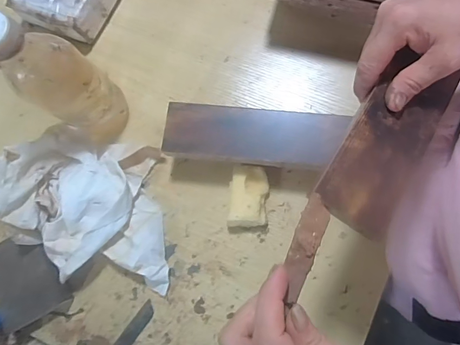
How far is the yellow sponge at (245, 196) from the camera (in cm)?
47.6
